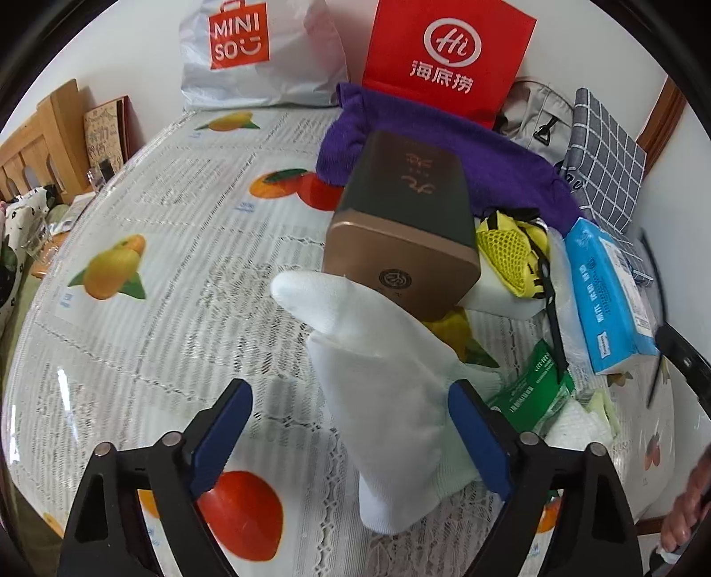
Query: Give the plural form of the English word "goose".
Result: The plural of "goose" is "geese".
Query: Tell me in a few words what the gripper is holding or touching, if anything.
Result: A white, glove-like cloth item
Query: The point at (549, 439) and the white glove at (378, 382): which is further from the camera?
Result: The point at (549, 439)
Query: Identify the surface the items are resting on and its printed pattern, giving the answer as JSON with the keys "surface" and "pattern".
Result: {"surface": "table with a printed cover", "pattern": "fruit and lines of text"}
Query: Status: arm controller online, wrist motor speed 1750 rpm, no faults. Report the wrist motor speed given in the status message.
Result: The wrist motor speed is 1750 rpm.
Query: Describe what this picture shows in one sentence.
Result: A two-fingered black gripper reaches over a cluttered table with a white cloth item, a dark box with a copper-coloured lower part, a purple cloth, packets and shopping bags on it.
